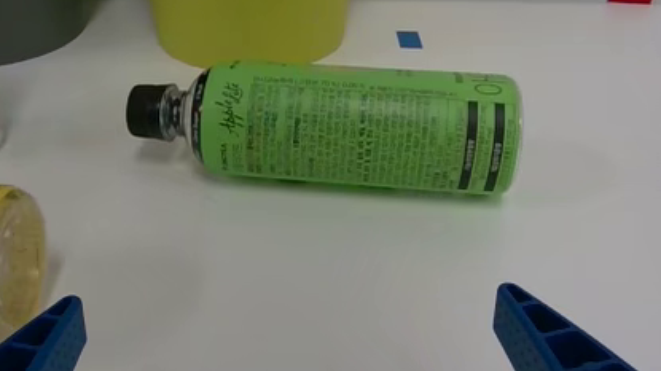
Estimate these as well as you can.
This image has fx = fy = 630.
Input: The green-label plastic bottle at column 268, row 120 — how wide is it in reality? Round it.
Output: The green-label plastic bottle at column 268, row 120: about 6 cm.
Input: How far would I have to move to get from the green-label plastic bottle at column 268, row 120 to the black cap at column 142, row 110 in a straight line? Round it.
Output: approx 7 cm
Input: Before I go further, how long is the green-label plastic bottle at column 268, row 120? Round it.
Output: It measures roughly 20 cm.
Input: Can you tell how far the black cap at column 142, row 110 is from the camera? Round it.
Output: It's 34 cm away.
